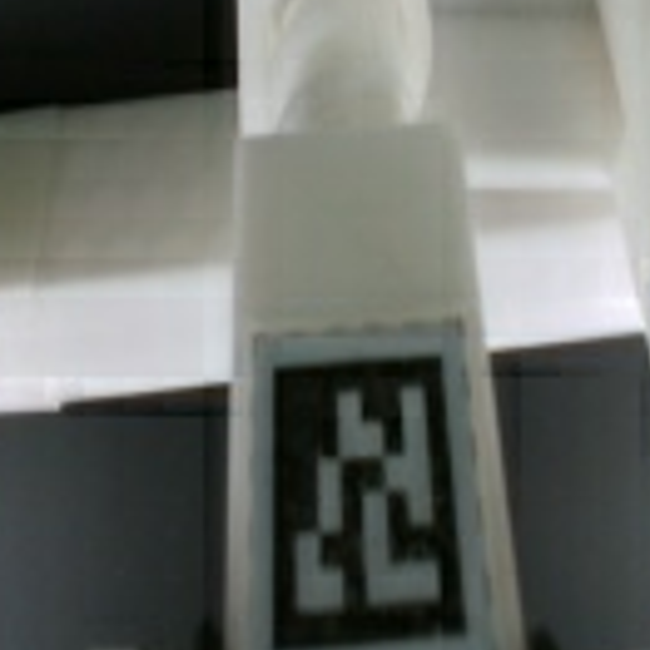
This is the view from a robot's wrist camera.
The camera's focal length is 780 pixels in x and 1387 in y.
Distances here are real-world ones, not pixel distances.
How long would a straight line from pixel x=62, y=270 to pixel x=583, y=573 be? No need to be exact.

0.18 metres

Where along the depth axis is pixel x=215, y=478, counting from the camera? No need to be exact.

0.23 metres

From the camera's point of view, which is nearer: pixel x=81, y=146 or pixel x=583, y=573?

pixel x=81, y=146

What distance is pixel x=493, y=12 from the camera at? No need to be exact.

0.16 metres

How far into the scene is pixel x=607, y=186, counting from the camera? No need to be exact.

0.15 metres

I'm wondering how far pixel x=607, y=186 is from pixel x=513, y=96. No need to be exact.

0.02 metres

Please give distance of pixel x=493, y=12 from pixel x=215, y=478. No need to be exact.

0.12 metres

Does pixel x=62, y=270 fall at a range of less than 0.2 metres from the camera?

yep

